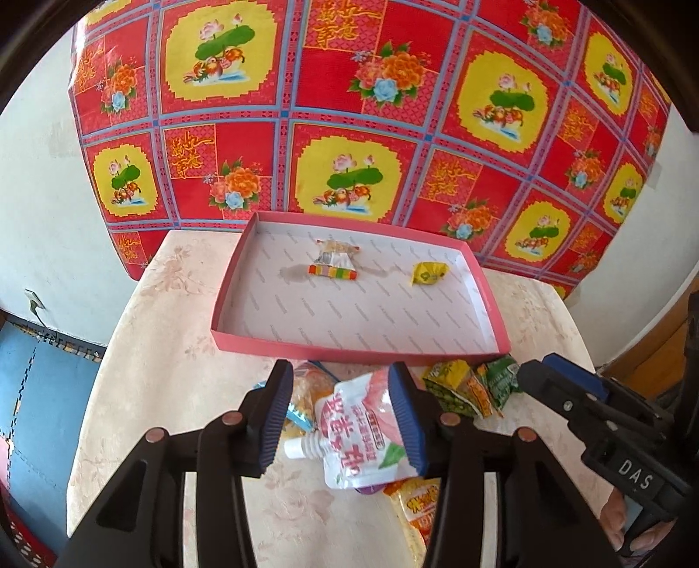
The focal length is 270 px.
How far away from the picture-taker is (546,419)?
20.7cm

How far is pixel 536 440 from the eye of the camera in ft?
0.185

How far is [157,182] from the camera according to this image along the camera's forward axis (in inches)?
9.80

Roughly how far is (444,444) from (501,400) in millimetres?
177

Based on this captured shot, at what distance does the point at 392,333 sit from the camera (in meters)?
0.255

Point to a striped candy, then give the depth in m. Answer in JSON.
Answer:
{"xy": [334, 264], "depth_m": 0.281}

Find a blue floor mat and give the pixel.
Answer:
[39, 393]

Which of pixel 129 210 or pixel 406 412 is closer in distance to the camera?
pixel 406 412

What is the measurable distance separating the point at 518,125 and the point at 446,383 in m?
0.282

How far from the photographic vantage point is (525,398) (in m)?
0.224

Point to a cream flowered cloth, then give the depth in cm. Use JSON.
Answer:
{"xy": [166, 358], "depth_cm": 19.6}

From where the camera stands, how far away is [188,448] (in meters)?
0.063

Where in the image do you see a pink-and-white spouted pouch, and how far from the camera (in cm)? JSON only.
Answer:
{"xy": [354, 437], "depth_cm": 14.0}

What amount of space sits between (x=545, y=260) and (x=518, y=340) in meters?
0.182

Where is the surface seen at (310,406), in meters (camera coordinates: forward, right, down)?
(0.174, -0.019, 0.076)

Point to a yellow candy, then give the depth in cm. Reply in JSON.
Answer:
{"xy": [428, 273], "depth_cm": 28.1}

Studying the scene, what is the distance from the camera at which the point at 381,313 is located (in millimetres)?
268

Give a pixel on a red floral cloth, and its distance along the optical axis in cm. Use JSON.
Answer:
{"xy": [350, 109], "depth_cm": 21.0}

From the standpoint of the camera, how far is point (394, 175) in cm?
26.7

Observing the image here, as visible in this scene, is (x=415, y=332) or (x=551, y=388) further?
(x=415, y=332)

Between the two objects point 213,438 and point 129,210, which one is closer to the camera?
point 213,438

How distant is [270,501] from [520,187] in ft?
1.352

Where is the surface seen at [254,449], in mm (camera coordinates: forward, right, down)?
(65, -24, 43)
